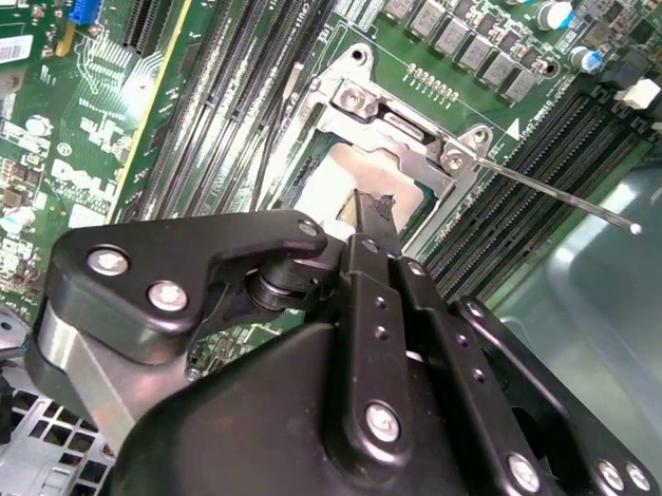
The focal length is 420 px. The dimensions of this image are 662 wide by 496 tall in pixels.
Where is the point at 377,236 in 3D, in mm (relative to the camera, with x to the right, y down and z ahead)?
(15, -4, 133)

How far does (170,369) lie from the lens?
0.232 ft

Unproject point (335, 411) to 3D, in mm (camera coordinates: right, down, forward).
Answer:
(1, 25, 65)

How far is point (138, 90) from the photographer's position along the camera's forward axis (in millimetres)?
152

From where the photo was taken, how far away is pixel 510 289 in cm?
19.8

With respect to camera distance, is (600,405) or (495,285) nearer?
(600,405)

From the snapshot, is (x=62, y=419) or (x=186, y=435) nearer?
(x=186, y=435)

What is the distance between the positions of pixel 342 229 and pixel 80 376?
85 mm

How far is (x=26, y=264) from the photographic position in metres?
0.192

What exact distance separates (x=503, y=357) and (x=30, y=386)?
269mm

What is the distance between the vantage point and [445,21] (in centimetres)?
13.8

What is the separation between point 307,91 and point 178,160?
0.188 ft

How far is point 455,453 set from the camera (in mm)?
73

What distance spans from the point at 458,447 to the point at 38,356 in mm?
78

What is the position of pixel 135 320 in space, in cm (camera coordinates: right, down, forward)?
(-3.0, 1.1, 6.4)

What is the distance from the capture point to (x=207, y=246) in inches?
3.40

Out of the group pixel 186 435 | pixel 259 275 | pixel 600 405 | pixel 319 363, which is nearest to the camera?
pixel 186 435

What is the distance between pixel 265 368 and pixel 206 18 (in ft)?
0.369

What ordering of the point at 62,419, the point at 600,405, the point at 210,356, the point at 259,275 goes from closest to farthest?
1. the point at 259,275
2. the point at 600,405
3. the point at 210,356
4. the point at 62,419

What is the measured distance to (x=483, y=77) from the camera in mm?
144

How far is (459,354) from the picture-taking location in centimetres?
8.8

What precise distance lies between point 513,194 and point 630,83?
0.176 feet
